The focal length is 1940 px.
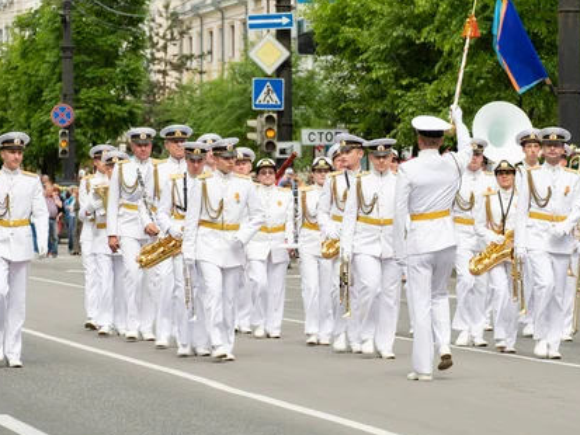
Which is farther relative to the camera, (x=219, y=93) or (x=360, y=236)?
(x=219, y=93)

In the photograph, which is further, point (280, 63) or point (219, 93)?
point (219, 93)

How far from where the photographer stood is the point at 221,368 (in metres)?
16.2

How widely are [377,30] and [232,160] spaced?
99.9 feet

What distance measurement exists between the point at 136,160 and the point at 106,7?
1635 inches

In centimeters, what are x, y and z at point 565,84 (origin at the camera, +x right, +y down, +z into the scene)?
(341, -165, 2397)

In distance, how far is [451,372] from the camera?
15.6m

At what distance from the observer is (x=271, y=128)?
32128 millimetres

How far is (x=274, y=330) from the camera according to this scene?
20215mm

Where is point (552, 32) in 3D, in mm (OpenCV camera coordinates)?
(4567, -3212, 33599)

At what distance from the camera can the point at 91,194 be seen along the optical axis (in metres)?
20.9

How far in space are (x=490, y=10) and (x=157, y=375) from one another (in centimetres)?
2346

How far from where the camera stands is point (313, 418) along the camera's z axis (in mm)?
12514

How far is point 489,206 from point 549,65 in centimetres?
1688

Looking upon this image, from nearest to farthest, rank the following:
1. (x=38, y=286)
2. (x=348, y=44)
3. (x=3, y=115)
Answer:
(x=38, y=286) → (x=348, y=44) → (x=3, y=115)

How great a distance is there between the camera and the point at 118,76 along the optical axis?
2381 inches

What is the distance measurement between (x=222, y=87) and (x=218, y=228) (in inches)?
1589

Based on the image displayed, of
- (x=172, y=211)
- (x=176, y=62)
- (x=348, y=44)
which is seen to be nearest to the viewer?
(x=172, y=211)

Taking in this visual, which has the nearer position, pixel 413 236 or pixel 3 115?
pixel 413 236

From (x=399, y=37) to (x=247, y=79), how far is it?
10.2 meters

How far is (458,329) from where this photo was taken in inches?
751

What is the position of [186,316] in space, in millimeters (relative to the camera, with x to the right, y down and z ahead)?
(-940, 895, 17539)

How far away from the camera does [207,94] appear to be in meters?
58.3
